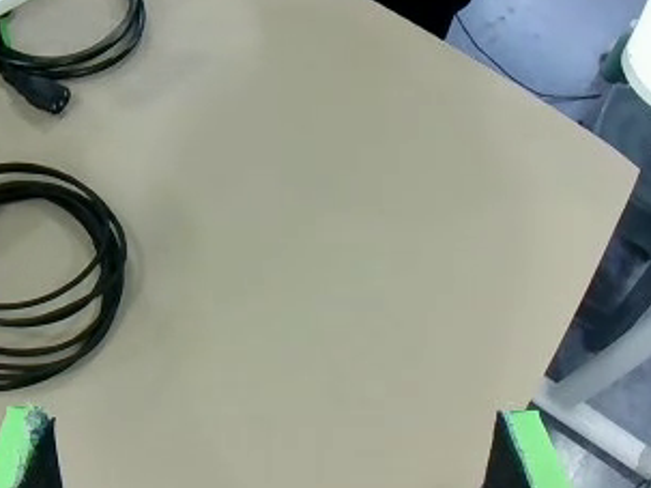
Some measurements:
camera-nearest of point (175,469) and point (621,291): point (175,469)
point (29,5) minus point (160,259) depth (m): 0.086
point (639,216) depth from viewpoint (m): 1.224
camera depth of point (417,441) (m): 0.500
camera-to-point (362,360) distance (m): 0.521
